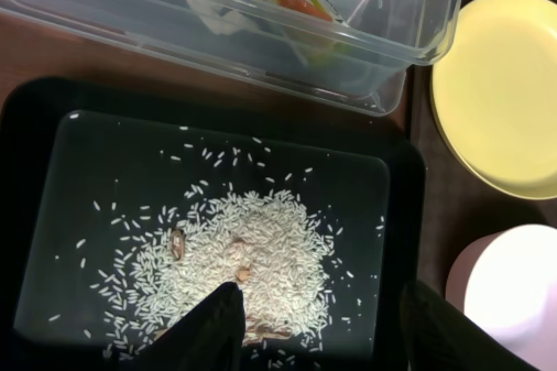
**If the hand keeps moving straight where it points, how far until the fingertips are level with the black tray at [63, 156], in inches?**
About 6 in, forward only.

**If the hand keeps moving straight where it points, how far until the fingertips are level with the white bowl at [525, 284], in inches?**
About 6 in, forward only.

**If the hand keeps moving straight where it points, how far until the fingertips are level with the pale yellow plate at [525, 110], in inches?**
About 10 in, forward only.

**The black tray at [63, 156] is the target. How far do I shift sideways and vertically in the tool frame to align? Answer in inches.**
Go 7 in to the left and 1 in down.

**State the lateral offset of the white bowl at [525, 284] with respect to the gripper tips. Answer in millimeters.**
Something like 176 mm to the right.

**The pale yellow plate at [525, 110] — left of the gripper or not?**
No

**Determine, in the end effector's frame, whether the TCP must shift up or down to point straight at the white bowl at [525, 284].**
Shift down.

